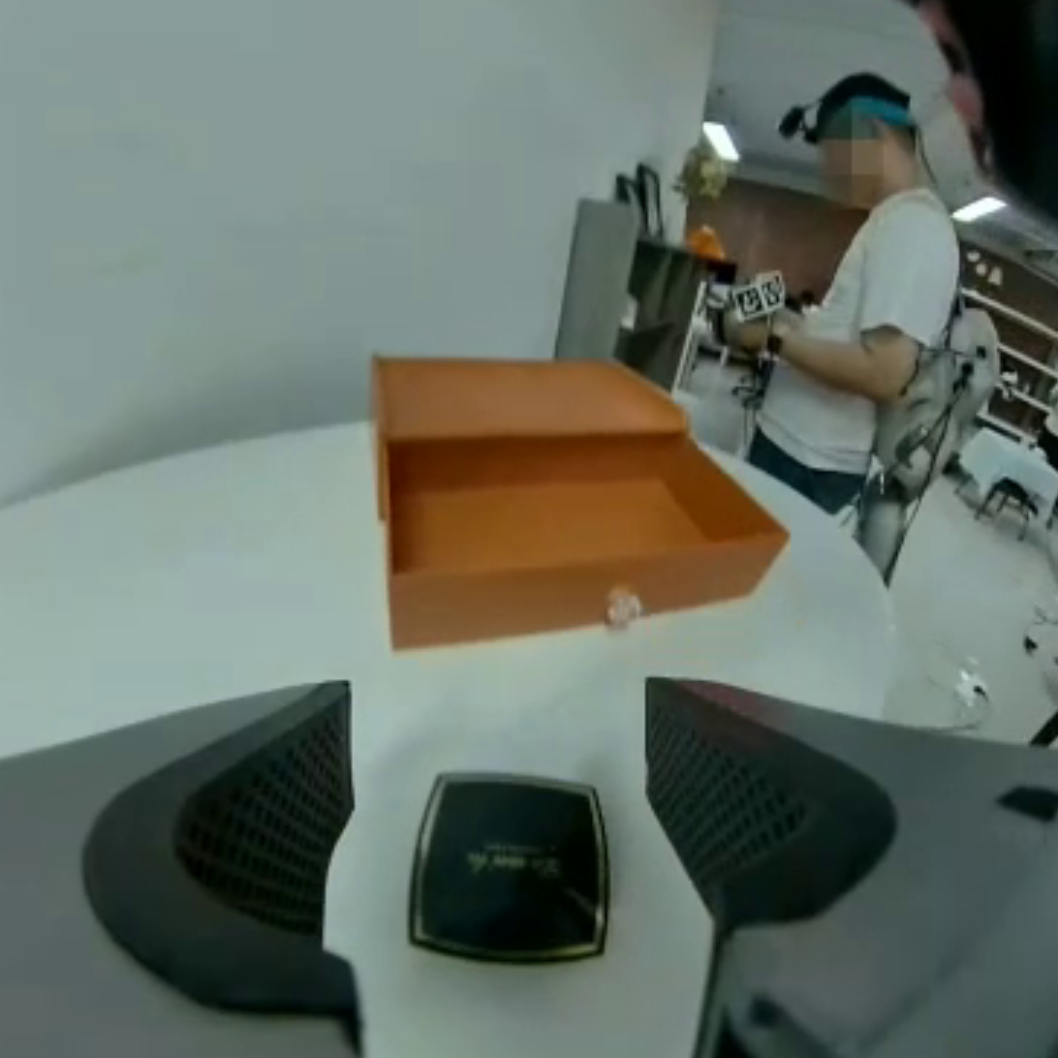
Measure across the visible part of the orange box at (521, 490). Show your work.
Physical span: about 25.0 cm
Edge pixels: (380, 505), (721, 470)
Apparent span = sqrt((721 - 380)^2 + (505 - 470)^2) = 343 px
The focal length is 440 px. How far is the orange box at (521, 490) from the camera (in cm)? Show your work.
Distance = focal length * physical span / apparent span = 440 * 25.0 / 343 = 32.1 cm
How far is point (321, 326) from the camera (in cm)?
45.4
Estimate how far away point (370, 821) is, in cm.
13.4
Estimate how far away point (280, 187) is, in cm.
34.6
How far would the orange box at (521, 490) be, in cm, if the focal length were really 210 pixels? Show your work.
Distance = focal length * physical span / apparent span = 210 * 25.0 / 343 = 15.3 cm
